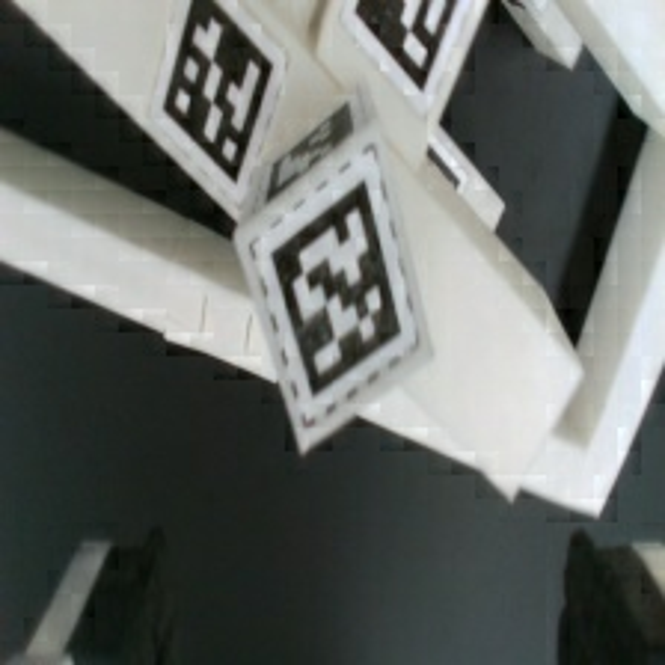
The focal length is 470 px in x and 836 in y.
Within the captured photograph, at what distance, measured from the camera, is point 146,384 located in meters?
0.25

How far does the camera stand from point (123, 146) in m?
0.22

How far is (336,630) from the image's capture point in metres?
0.30

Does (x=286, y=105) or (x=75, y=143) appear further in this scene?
(x=75, y=143)

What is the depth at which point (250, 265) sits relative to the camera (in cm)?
9.1

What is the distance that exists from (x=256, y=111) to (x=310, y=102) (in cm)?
1.3

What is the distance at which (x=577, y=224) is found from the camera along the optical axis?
0.23 meters

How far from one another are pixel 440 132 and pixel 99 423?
0.648 ft

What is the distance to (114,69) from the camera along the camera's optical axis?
11.3cm

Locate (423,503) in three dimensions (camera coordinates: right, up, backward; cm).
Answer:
(5.0, -5.8, -27.6)

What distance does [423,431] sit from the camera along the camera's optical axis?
0.734ft

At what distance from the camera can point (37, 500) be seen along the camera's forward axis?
269mm

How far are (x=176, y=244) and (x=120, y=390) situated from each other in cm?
7.1

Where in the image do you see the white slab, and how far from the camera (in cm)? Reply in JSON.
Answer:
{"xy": [479, 357], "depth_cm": 13.4}

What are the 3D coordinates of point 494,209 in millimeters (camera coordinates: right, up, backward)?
(66, 28, -197)

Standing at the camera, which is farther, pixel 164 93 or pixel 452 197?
pixel 452 197

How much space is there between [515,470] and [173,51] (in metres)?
0.12

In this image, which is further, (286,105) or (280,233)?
(286,105)

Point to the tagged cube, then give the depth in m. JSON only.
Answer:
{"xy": [342, 274], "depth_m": 0.091}
